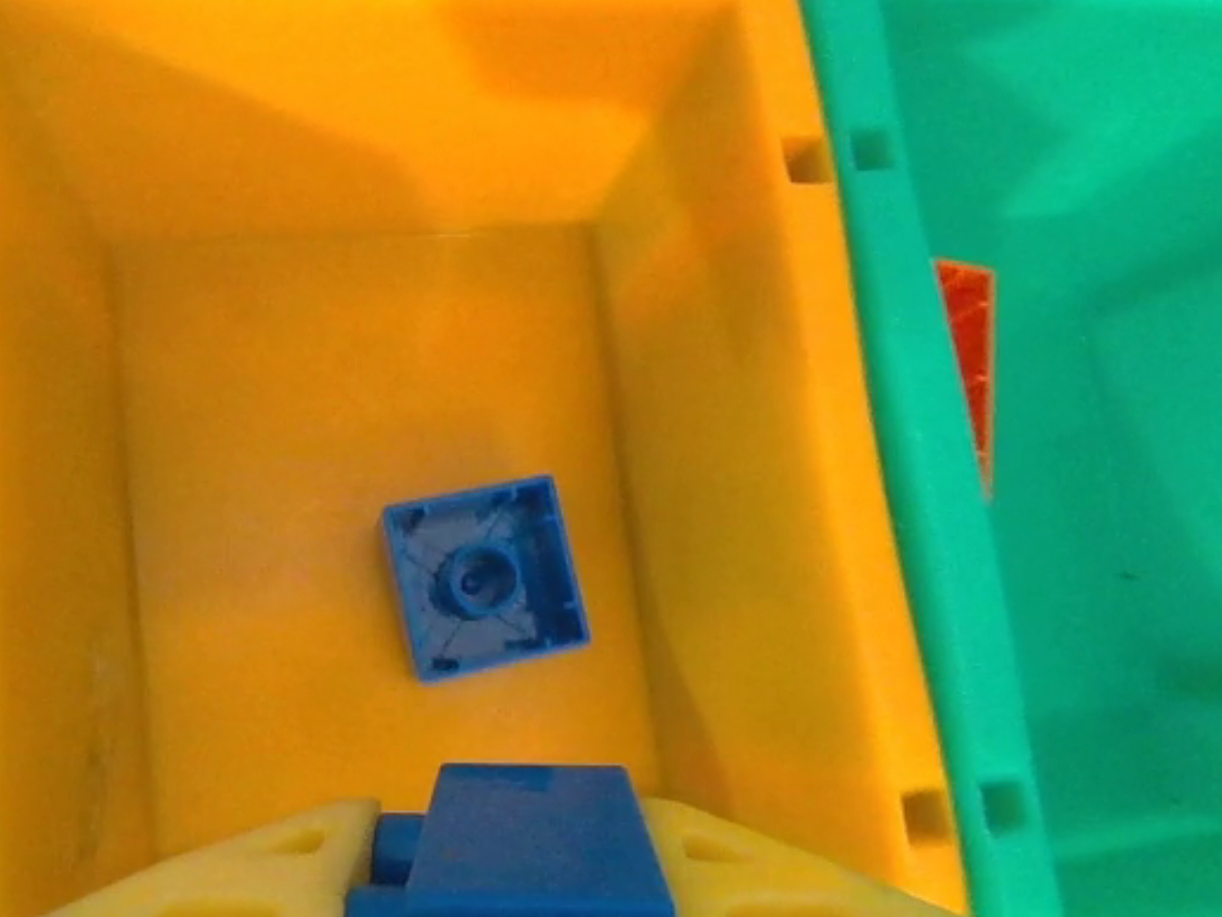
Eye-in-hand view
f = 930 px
* **estimated width of the blue lego @ (481, 555):** 31 millimetres
* **real distance the yellow-orange bin @ (285, 235) to the blue lego @ (481, 555):** 75 millimetres
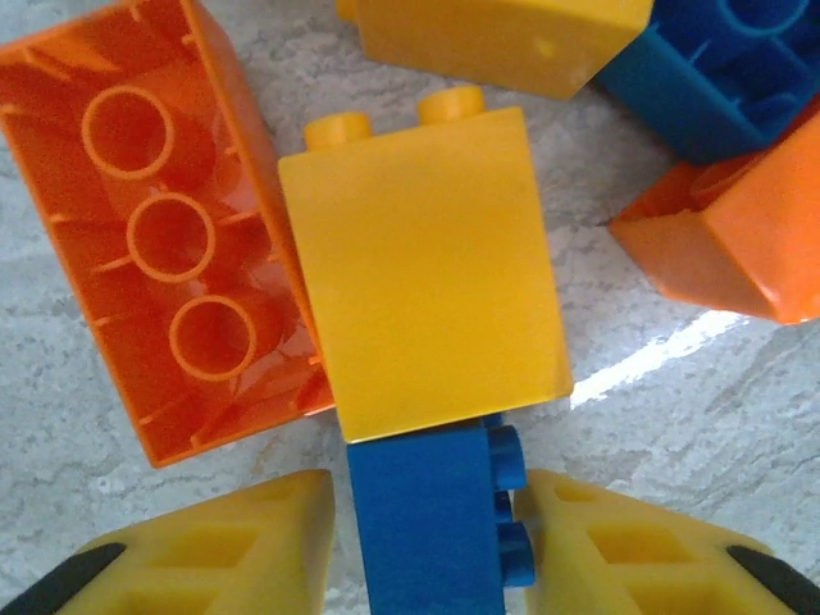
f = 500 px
* **estimated width of the smooth yellow lego cube @ (417, 223):** 31 millimetres
* **real distance the marble @ (689, 415) to the red-orange lego @ (135, 128):** 114 millimetres
